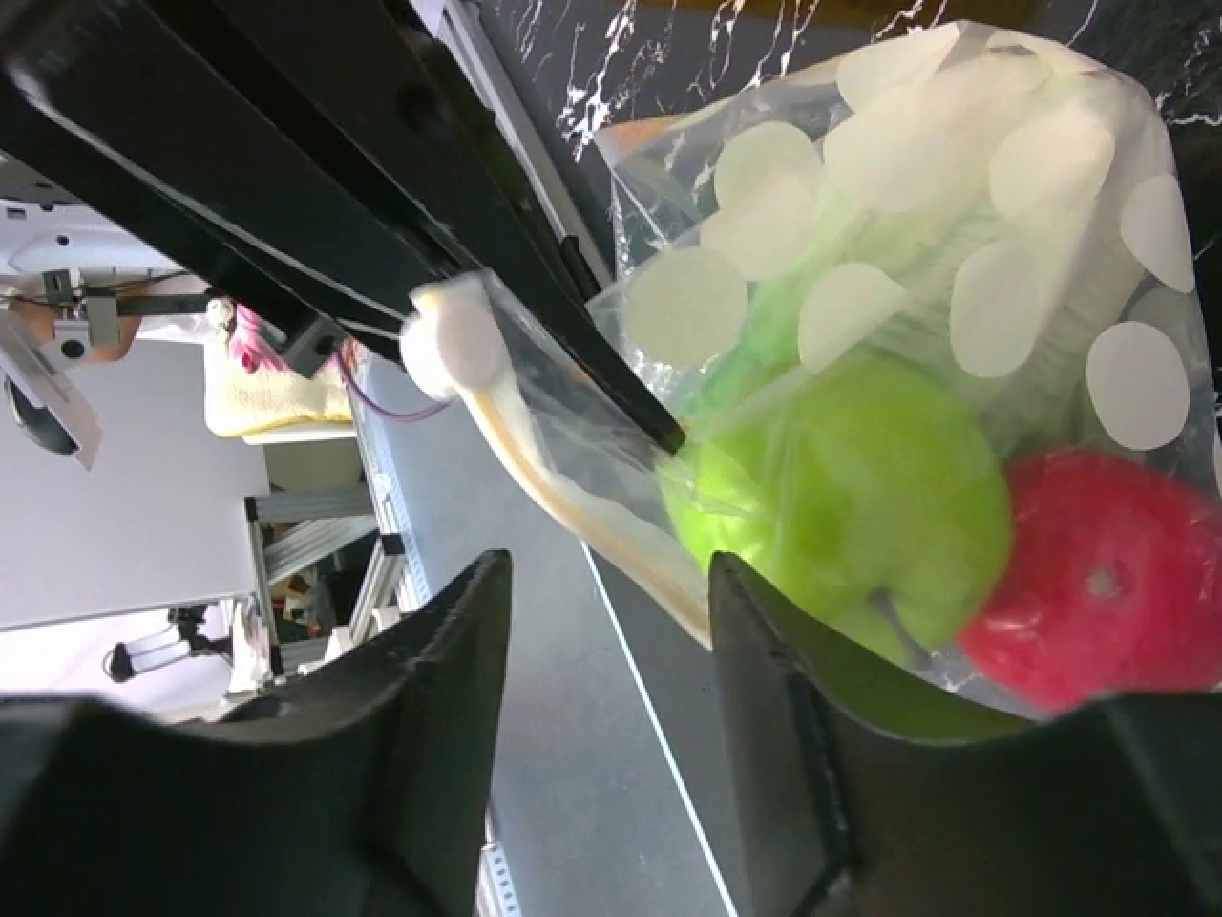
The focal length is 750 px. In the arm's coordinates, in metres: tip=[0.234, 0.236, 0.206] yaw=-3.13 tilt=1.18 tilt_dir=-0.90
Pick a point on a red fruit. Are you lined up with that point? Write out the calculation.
Red fruit: pixel (1108, 593)
Where the gripper would land if lowered straight down: (639, 560)
Error right in the image ≈ 0.049 m
Error up in the image ≈ -0.011 m
Image right, in the arm's axes = (cos(yaw), sin(yaw)) = (cos(-3.13), sin(-3.13)) = (-1.000, -0.012)
Image up, in the arm's axes = (-sin(yaw), cos(yaw)) = (0.012, -1.000)
Move = error right × image right + error up × image up = 0.049 × (-1.000, -0.012) + (-0.011) × (0.012, -1.000) = (-0.049, 0.010) m
Target = tip + move = (0.234, 0.236) + (-0.049, 0.010) = (0.185, 0.246) m
Length of the move = √((-0.049)² + 0.010²) = 0.050 m
Lined up (within 0.02 m)? 0.050 ≥ 0.02, so no
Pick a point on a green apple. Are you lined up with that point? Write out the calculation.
Green apple: pixel (860, 497)
Where the gripper would land if lowered straight down: (639, 560)
Error right in the image ≈ 0.019 m
Error up in the image ≈ 0.012 m
Image right, in the arm's axes = (cos(yaw), sin(yaw)) = (cos(-3.13), sin(-3.13)) = (-1.000, -0.012)
Image up, in the arm's axes = (-sin(yaw), cos(yaw)) = (0.012, -1.000)
Move = error right × image right + error up × image up = 0.019 × (-1.000, -0.012) + 0.012 × (0.012, -1.000) = (-0.019, -0.012) m
Target = tip + move = (0.234, 0.236) + (-0.019, -0.012) = (0.215, 0.224) m
Length of the move = √((-0.019)² + (-0.012)²) = 0.022 m
Lined up (within 0.02 m)? 0.022 ≥ 0.02, so no
